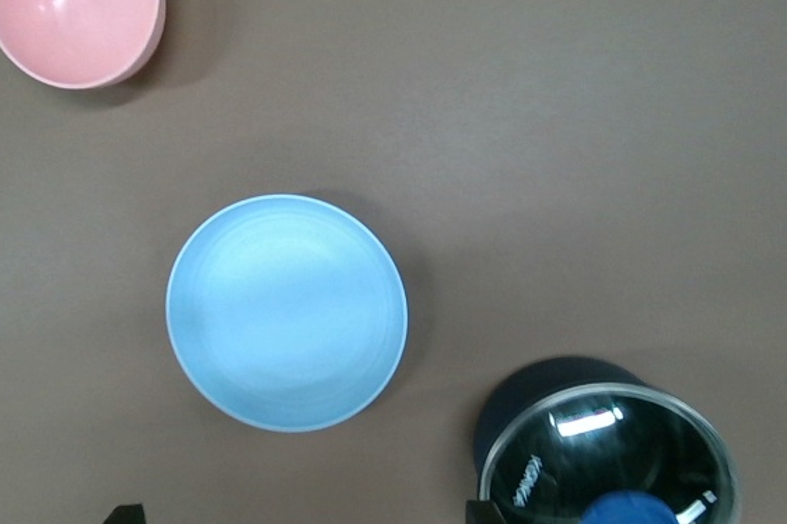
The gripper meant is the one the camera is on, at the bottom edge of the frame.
fingertip-to-light blue plate at x=287, y=306 lateral offset	3.3 centimetres to the left.
fingertip-to-pink bowl at x=76, y=31 lateral offset	19.9 centimetres to the left.
end effector approach distance the pink bowl at x=76, y=31	29.9 centimetres.
gripper advance to level with the light blue plate at x=287, y=306	30.3 centimetres.
